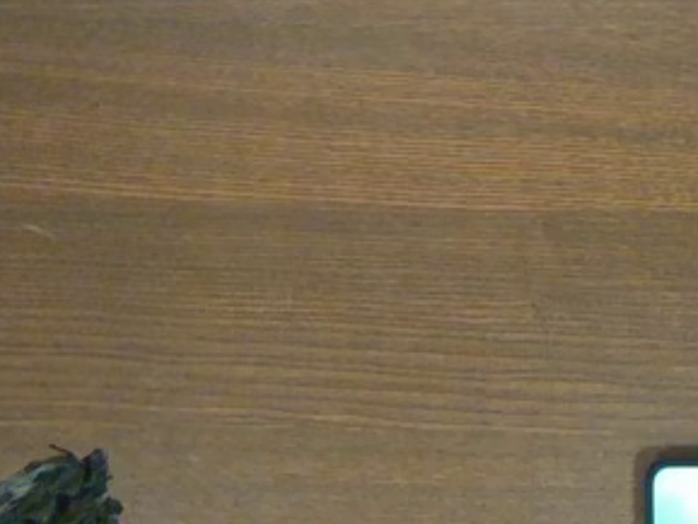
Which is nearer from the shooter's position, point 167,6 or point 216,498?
point 216,498

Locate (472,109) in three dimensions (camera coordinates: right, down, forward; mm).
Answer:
(61, -75, 379)

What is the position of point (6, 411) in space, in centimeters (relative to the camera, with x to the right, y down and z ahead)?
(-15.2, 6.7, 38.9)

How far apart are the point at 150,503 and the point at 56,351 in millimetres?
82

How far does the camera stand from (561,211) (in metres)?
0.37

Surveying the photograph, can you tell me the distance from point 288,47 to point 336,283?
0.392 ft

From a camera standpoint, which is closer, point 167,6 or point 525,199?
point 525,199

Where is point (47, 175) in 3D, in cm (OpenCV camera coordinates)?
(-14.0, -4.2, 40.0)

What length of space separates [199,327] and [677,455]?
0.23 meters

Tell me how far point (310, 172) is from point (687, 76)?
193 mm

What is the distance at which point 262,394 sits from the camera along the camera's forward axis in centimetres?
37.6

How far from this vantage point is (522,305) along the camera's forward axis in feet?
1.20

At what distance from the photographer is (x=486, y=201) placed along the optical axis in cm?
37.3

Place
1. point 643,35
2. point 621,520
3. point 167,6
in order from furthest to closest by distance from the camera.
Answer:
point 167,6
point 643,35
point 621,520

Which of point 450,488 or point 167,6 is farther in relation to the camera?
point 167,6

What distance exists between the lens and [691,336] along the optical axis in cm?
35.4

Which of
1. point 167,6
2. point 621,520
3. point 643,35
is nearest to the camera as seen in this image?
point 621,520

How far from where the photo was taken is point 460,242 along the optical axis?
373mm

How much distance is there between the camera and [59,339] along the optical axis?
1.281 ft

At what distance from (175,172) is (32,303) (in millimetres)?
88

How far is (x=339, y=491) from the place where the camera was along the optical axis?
1.204 feet

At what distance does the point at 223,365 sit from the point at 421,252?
0.10 m

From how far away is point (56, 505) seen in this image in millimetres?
92
